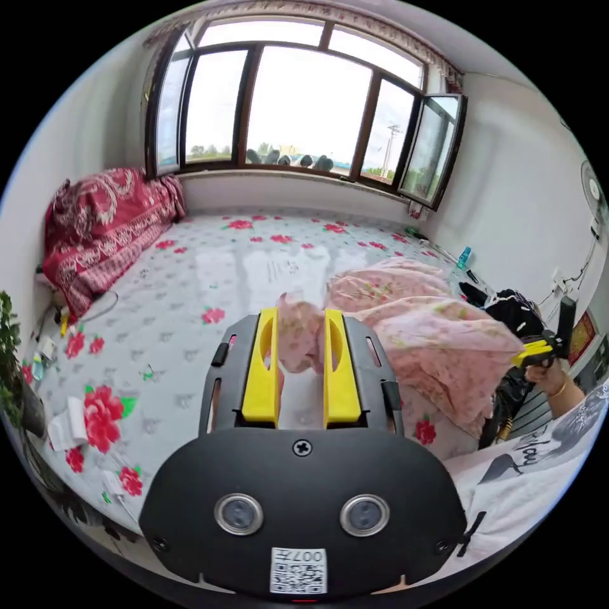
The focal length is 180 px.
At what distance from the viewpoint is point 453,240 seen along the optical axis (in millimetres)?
1584

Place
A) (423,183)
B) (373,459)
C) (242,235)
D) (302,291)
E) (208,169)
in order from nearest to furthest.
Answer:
(373,459)
(302,291)
(242,235)
(208,169)
(423,183)

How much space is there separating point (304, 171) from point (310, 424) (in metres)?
2.094

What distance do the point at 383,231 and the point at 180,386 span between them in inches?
81.85

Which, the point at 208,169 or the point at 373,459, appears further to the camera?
the point at 208,169

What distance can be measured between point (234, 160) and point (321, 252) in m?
1.432

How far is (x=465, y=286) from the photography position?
3.533ft

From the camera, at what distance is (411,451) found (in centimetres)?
4.1

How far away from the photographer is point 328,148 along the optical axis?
1448mm

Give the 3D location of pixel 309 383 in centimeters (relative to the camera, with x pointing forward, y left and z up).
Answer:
(46.2, -0.9, -20.4)

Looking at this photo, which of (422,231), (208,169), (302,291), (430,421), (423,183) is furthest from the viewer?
(422,231)

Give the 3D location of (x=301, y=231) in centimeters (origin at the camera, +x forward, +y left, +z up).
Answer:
(127.2, 3.7, 57.7)

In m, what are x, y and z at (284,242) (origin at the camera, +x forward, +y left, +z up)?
(1.088, 0.141, 0.420)

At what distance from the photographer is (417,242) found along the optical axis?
1.787 m

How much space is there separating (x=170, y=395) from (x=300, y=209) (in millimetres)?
1798

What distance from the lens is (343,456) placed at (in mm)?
43

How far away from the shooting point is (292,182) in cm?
141.8

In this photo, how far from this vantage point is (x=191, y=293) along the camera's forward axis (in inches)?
25.12

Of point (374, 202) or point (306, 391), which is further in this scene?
point (374, 202)

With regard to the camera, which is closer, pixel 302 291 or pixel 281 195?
pixel 302 291

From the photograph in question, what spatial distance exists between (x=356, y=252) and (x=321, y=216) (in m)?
0.786

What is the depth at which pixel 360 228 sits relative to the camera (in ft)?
5.345

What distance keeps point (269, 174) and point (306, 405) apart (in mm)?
1737
